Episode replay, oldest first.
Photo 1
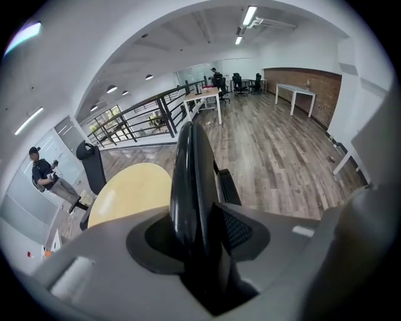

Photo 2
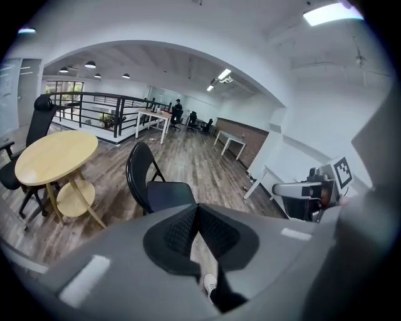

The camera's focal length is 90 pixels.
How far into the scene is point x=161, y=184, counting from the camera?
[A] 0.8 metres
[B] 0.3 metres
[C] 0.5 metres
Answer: [A]
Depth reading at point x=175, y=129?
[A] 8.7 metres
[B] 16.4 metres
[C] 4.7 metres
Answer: [C]
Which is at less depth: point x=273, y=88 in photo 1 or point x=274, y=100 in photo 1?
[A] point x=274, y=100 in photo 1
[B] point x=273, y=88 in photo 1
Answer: [A]
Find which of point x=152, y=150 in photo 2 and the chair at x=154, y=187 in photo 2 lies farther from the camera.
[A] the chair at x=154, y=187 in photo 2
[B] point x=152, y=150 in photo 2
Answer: [B]
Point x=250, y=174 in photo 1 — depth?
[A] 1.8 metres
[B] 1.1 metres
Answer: [B]
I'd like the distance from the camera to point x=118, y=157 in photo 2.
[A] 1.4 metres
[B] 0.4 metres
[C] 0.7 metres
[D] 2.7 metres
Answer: [A]
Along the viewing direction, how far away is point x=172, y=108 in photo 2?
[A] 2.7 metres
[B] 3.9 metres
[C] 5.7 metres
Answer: [B]
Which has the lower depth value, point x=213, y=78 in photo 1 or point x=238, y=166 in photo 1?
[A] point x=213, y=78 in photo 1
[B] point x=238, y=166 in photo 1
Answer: [B]
